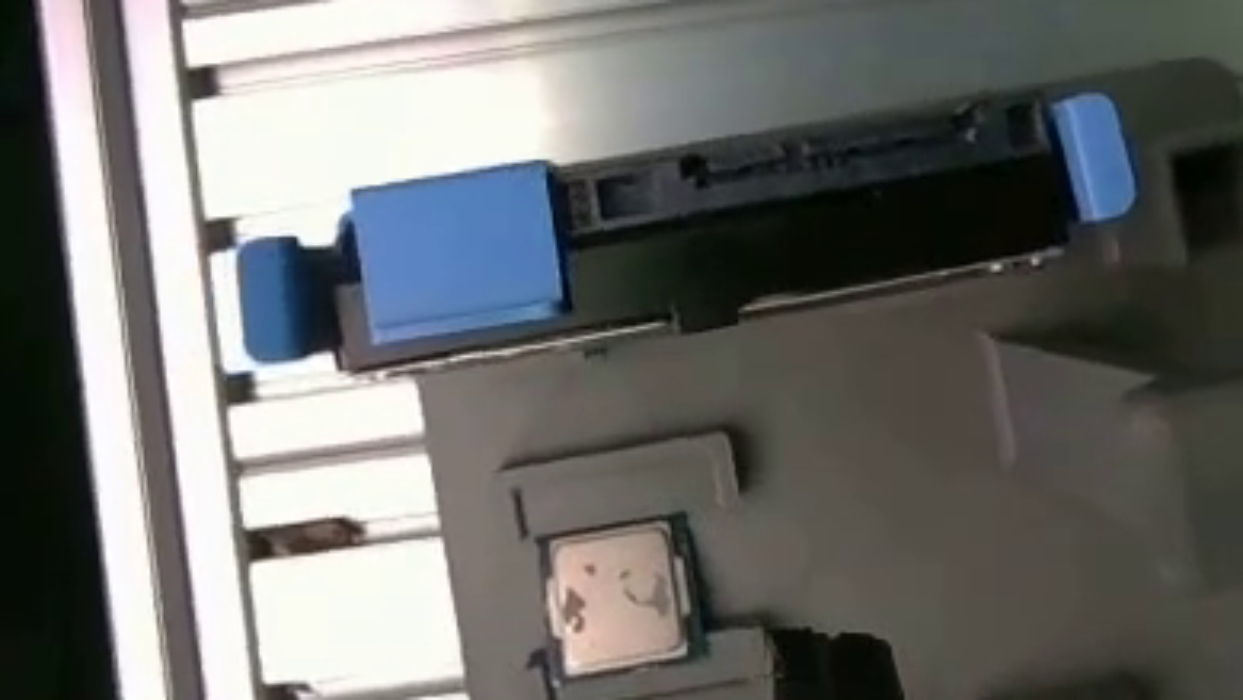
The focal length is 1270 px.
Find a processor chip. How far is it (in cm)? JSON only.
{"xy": [621, 608], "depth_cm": 30.4}
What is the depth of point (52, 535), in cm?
110.0
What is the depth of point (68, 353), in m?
1.108
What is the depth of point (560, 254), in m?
0.168
